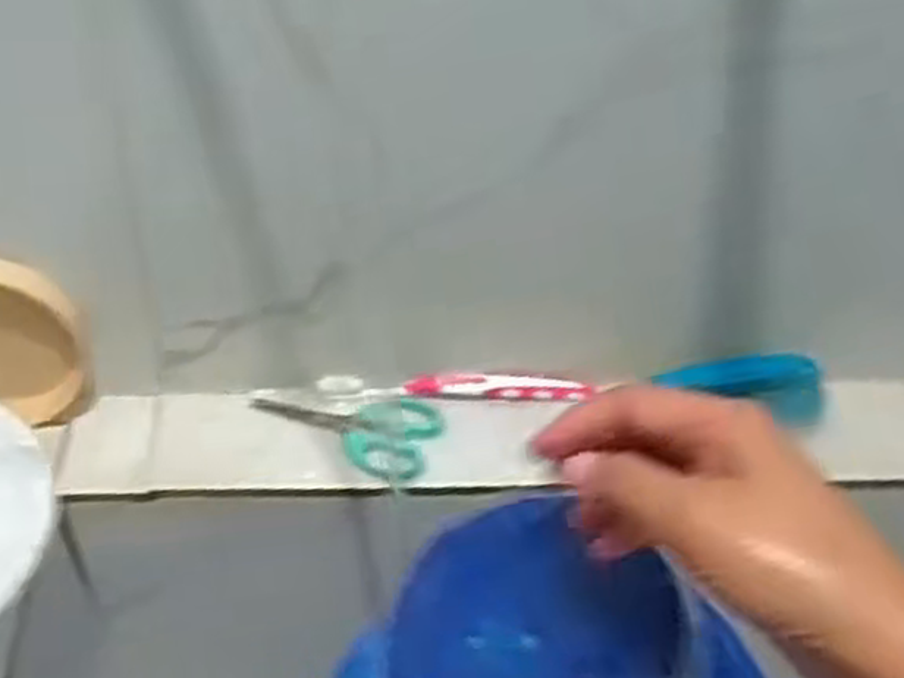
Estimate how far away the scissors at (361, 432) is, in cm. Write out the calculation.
Edge pixels: (252, 406), (437, 409)
True span across the line of sight ~ 11.8 cm
Span in the image = sqrt((437 - 252)**2 + (409 - 406)**2) = 185 px
Focal length ~ 1110 px
Depth = focal length * true span / span in the image = 1110 * 11.8 / 185 = 70.8 cm
